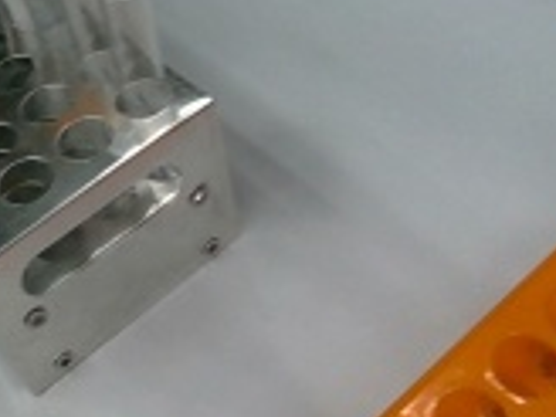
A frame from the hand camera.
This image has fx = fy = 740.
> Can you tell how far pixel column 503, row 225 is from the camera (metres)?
0.289 metres.
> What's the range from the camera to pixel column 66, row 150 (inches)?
9.1 inches.
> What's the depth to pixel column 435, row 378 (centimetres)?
20.1 centimetres.
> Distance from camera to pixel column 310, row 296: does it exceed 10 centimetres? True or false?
True.
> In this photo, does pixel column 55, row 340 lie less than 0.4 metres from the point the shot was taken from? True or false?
True.
